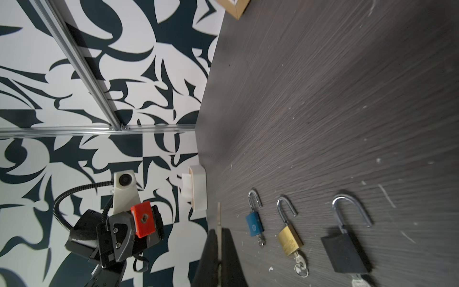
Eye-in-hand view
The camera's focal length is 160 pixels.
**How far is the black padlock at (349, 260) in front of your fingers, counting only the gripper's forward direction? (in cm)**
around 2.1 cm

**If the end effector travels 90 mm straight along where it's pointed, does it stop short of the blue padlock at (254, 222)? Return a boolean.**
true

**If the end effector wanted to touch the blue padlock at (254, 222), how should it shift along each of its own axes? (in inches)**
right: 2.6 in, down: 6.5 in, forward: 5.6 in

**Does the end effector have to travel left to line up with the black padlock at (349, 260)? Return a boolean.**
false

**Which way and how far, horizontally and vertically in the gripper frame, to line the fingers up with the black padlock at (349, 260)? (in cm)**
right: 11.6 cm, down: 6.0 cm

